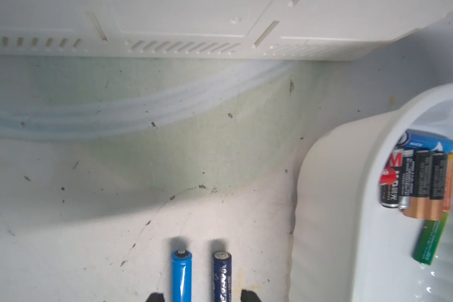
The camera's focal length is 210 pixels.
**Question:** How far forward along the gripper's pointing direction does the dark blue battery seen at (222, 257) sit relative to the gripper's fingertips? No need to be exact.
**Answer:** 40 millimeters

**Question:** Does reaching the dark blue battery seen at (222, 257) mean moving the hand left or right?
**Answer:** right

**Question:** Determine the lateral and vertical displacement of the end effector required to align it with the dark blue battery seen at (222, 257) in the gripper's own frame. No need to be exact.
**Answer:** 13 millimeters right; 22 millimeters down

